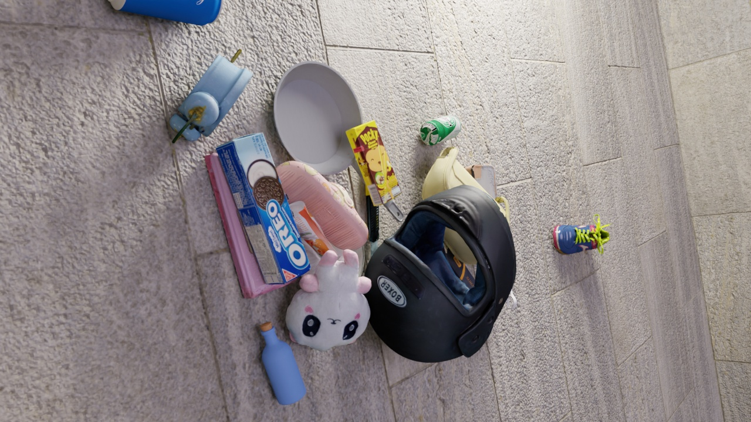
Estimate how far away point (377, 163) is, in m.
0.979
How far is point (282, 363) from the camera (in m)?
0.829
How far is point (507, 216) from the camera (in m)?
1.254
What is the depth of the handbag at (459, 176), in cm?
114.7
